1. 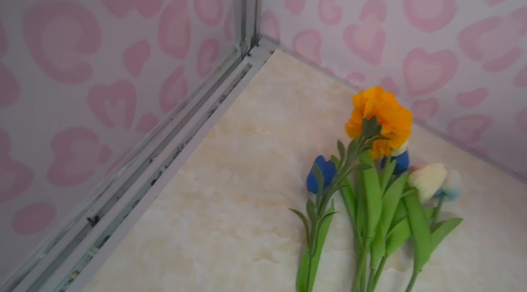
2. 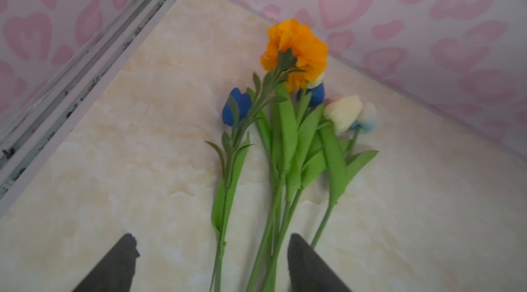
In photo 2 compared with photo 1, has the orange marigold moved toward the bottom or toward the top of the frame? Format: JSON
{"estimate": "toward the top"}
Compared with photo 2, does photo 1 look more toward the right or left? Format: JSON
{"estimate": "left"}
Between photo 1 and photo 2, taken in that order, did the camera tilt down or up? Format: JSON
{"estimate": "down"}
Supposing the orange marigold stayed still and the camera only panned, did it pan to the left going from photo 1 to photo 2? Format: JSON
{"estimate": "no"}
